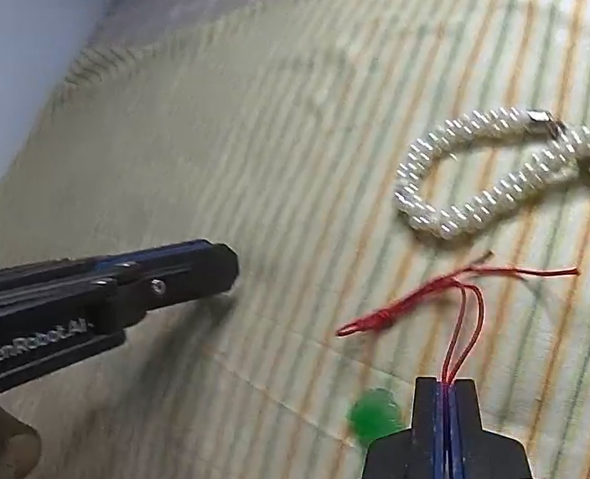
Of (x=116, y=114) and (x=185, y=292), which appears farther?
(x=116, y=114)

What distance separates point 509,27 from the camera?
6.90 inches

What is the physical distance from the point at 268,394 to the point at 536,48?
16.0 centimetres

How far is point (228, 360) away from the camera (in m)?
0.200

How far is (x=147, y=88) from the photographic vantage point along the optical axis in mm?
340

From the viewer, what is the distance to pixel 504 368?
13.1 cm

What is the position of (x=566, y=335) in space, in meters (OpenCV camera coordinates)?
(0.072, 0.026, 0.123)

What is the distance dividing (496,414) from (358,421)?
0.043m

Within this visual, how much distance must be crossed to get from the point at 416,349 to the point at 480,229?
1.66 inches

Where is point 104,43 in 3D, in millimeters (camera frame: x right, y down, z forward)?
(-201, -190, 469)

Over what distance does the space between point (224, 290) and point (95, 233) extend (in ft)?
0.476

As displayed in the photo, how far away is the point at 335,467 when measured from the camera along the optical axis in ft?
0.503

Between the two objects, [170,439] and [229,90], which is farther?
[229,90]

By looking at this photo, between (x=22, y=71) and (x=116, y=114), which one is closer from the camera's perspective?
(x=116, y=114)

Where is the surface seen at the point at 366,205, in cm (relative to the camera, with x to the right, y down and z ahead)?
(2.6, -1.2, 18.5)

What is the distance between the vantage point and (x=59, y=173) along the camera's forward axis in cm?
38.5

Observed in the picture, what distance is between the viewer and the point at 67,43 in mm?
504

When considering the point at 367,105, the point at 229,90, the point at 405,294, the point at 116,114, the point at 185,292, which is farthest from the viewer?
the point at 116,114

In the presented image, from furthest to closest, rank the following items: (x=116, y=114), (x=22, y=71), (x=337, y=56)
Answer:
(x=22, y=71)
(x=116, y=114)
(x=337, y=56)

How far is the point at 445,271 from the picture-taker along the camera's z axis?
15.5cm

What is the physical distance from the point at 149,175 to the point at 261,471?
182 millimetres

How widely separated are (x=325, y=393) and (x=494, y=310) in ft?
0.206

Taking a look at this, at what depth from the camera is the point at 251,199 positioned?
22.7 cm
